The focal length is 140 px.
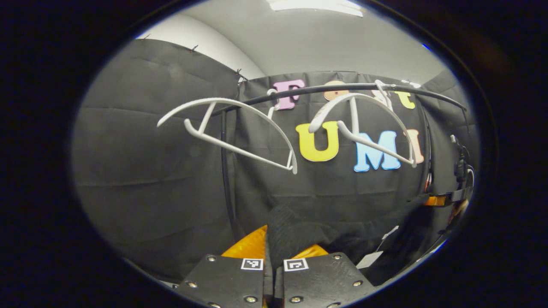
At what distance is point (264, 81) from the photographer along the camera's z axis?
1101 millimetres

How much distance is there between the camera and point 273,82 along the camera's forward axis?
1073 millimetres

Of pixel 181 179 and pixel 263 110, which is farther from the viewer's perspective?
pixel 263 110

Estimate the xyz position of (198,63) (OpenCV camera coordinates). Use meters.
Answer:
(-0.590, -0.819, 0.714)

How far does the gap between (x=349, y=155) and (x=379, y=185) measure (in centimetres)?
29.9

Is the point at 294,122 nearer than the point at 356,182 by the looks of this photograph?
No

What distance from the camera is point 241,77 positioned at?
4.283 feet

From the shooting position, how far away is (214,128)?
0.912 m

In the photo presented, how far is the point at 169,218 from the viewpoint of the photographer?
51.6 cm

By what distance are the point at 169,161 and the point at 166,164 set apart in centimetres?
2.6

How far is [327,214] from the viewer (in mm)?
711

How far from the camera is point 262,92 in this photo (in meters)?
1.089

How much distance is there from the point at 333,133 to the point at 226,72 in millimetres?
1127

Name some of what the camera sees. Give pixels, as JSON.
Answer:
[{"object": "black garment", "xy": [299, 235]}, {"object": "bare hangers", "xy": [231, 128]}]

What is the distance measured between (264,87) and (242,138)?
57.1 centimetres

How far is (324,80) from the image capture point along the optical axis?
0.935 metres

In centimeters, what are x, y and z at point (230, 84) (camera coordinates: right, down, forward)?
(-40.0, -74.3, 106.8)
